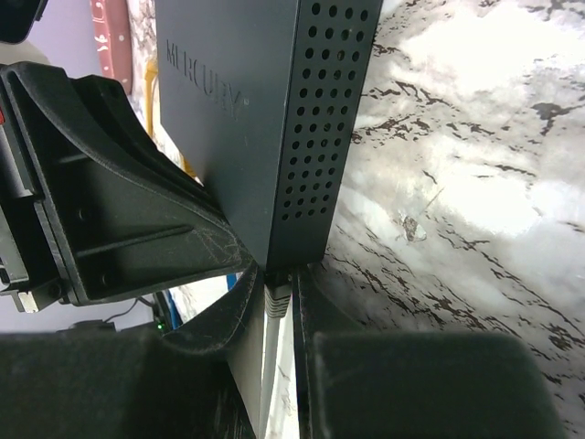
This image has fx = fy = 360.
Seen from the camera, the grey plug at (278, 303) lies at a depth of 14.4 cm.
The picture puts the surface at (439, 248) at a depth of 9.1 cm.
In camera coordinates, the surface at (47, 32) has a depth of 53.4 cm.
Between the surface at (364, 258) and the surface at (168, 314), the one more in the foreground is the surface at (364, 258).
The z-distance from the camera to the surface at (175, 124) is 18.8 cm.
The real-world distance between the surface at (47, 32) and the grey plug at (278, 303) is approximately 62.2 cm.
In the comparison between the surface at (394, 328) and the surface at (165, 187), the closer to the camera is the surface at (394, 328).
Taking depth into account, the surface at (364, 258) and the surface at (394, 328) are 2.4 cm apart.
